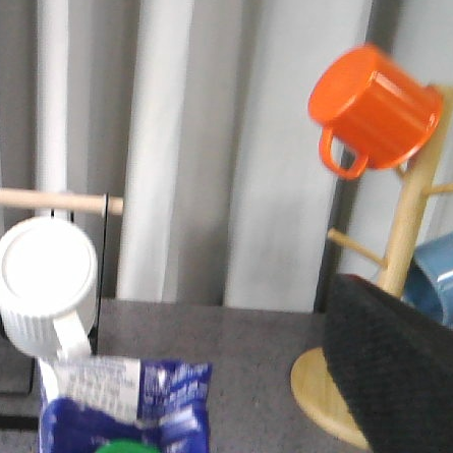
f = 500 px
How wide should I open the fingers to get around the cup @ (367,104)?
Answer: My estimate is 90 mm.
Report the depth value at the cup @ (367,104).
Answer: Roughly 364 mm from the viewpoint.
